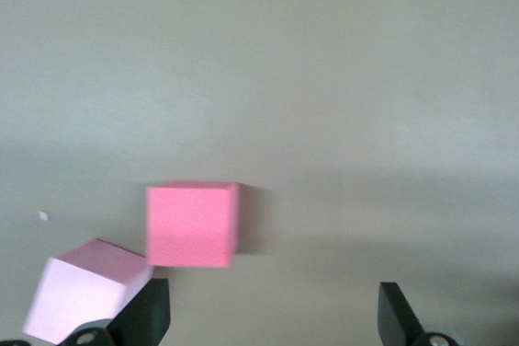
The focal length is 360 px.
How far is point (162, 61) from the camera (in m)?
0.322
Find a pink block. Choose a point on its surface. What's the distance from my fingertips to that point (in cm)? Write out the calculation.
Where the fingertips would meet: at (274, 299), depth ≈ 16.4 cm
Pink block: at (90, 281), depth ≈ 26.9 cm
Ahead = object depth − fingertip depth = 26.9 − 16.4 = 10.5 cm
Right of the fingertips ≈ -14.7 cm
Down from the fingertips ≈ 2.6 cm
Total distance = √(ahead² + right² + down²) = √(10.5² + (-14.7)² + 2.6²) = 18.3 cm
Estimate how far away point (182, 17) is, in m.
0.321
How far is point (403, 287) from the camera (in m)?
0.339
